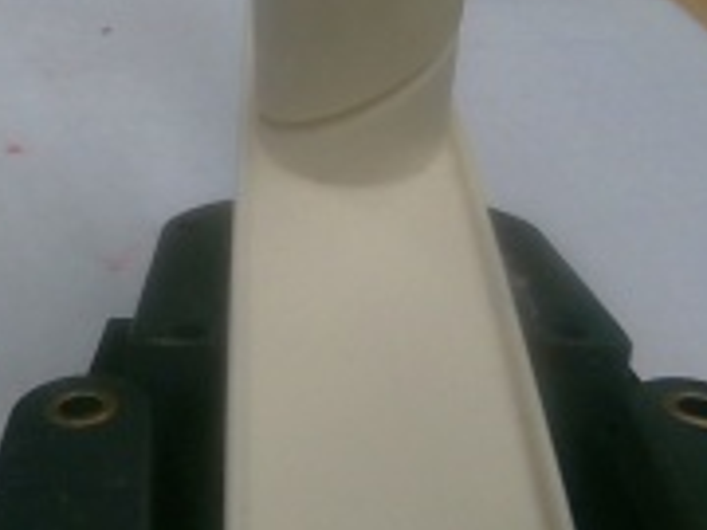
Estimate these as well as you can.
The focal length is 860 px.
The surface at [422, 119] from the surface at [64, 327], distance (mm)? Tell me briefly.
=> About 105 mm, straight-line.
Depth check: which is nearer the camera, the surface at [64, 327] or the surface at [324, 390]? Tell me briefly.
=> The surface at [324, 390] is in front.
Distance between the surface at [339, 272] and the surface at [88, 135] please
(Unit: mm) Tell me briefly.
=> Somewhere around 149 mm.
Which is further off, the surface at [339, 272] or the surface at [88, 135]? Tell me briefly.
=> Probably the surface at [88, 135].
